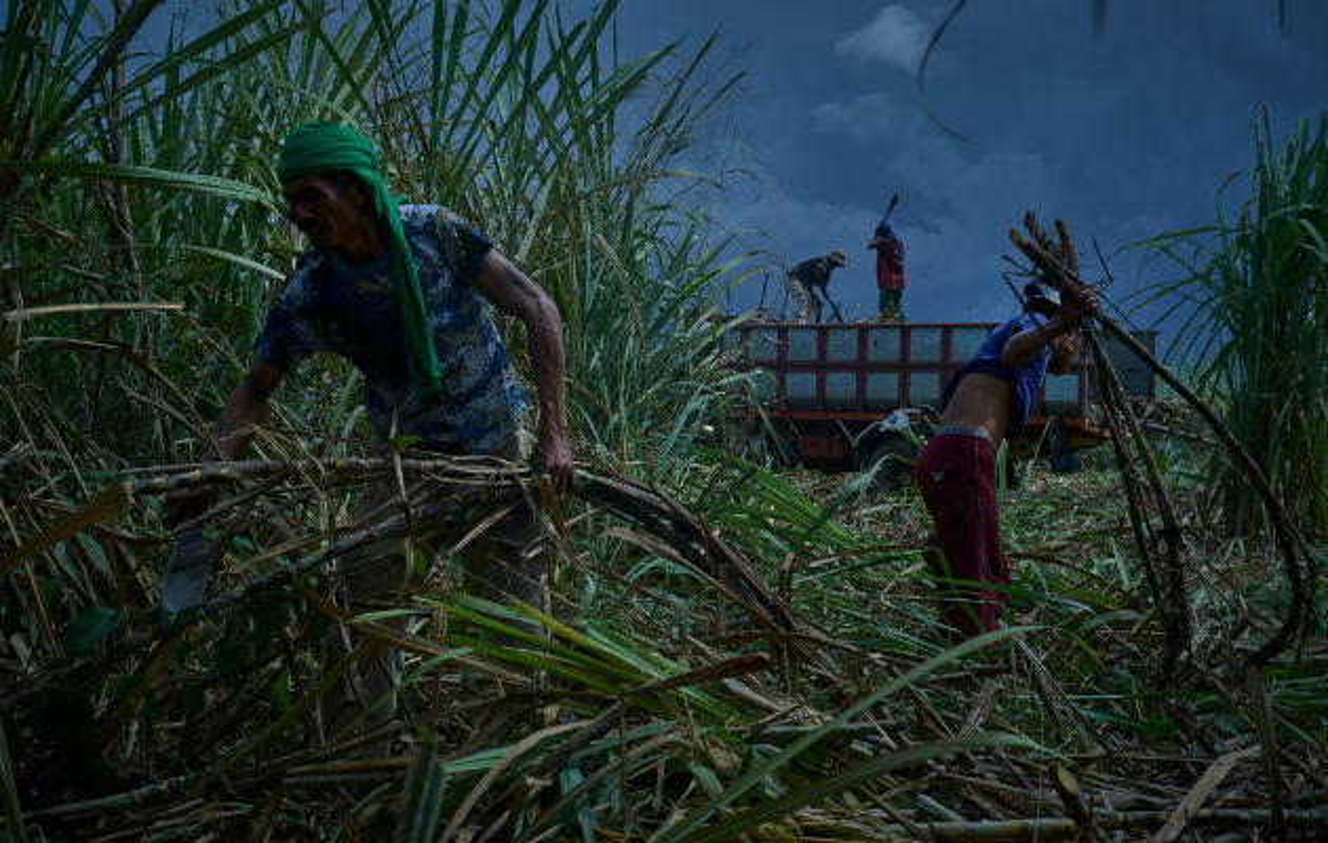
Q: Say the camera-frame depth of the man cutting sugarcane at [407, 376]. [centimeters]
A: 300.7
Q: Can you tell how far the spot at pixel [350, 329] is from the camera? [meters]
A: 2.928
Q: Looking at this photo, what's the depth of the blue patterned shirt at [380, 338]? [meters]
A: 2.941
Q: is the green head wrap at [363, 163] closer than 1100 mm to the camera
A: no
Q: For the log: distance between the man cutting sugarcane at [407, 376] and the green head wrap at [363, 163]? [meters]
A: 0.589
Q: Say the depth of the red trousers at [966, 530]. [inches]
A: 151.5
